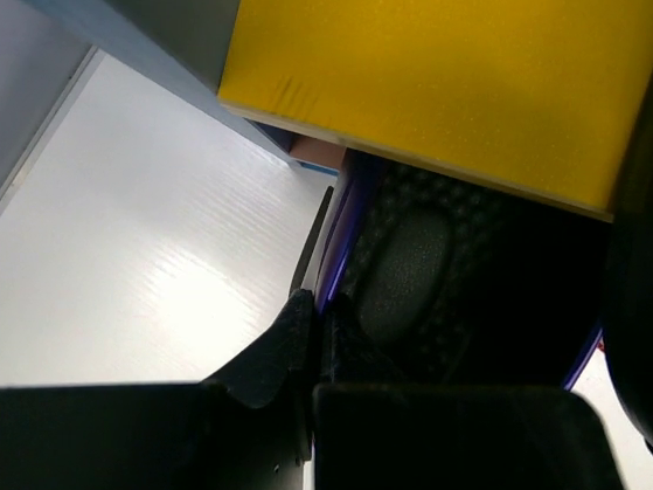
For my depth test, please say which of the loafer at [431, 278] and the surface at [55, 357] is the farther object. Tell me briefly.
I'd go with the surface at [55, 357].
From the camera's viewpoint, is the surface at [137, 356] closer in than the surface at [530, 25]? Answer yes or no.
no
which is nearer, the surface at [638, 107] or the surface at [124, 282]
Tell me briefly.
The surface at [638, 107] is closer.
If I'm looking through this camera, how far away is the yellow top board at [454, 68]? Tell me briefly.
Roughly 0.063 metres from the viewpoint.
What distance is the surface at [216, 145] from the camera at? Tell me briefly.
Estimated at 0.333 metres.
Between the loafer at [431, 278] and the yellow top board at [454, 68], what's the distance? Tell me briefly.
Estimated: 0.117 metres.
